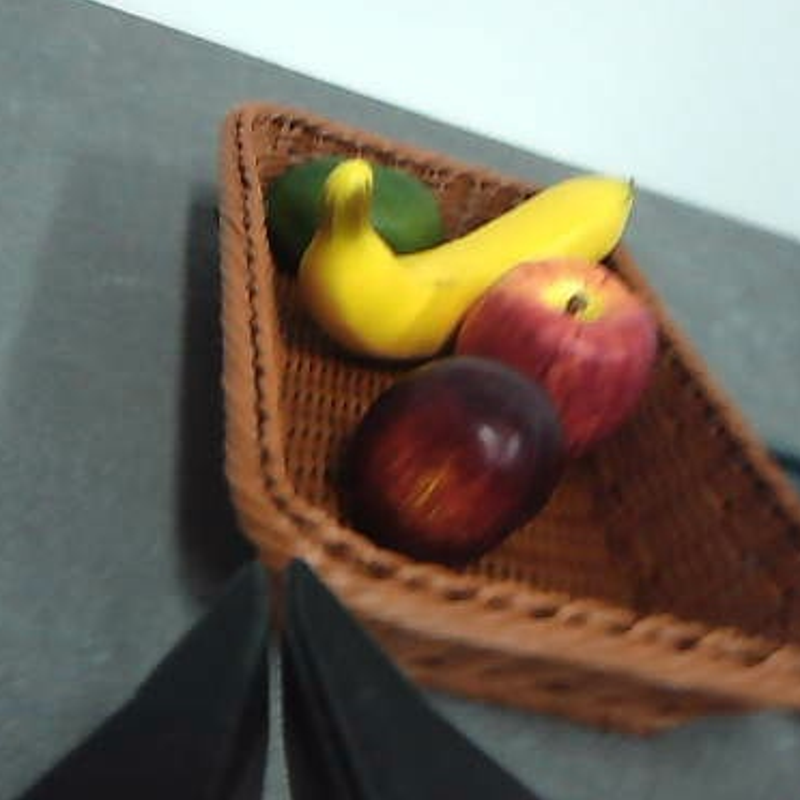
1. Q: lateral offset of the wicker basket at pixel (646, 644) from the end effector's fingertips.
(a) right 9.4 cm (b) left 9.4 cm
(a)
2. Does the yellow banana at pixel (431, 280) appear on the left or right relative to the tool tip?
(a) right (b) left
(a)
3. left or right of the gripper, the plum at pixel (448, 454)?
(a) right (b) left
(a)
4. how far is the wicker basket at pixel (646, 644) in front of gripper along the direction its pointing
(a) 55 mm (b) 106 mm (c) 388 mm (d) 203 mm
(b)
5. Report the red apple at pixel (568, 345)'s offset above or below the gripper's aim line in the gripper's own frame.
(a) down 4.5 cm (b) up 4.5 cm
(a)
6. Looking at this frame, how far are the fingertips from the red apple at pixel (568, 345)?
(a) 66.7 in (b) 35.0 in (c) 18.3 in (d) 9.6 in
(d)
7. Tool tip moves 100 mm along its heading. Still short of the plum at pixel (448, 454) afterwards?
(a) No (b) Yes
(b)
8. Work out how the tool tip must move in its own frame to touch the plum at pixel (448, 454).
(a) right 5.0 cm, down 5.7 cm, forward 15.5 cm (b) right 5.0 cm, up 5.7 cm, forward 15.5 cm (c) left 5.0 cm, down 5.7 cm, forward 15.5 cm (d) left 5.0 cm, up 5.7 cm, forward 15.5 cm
(a)
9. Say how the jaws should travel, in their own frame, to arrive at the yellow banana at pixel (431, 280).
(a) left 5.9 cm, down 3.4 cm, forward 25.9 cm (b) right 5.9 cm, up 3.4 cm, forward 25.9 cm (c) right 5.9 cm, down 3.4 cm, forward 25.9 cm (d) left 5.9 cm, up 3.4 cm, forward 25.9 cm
(c)
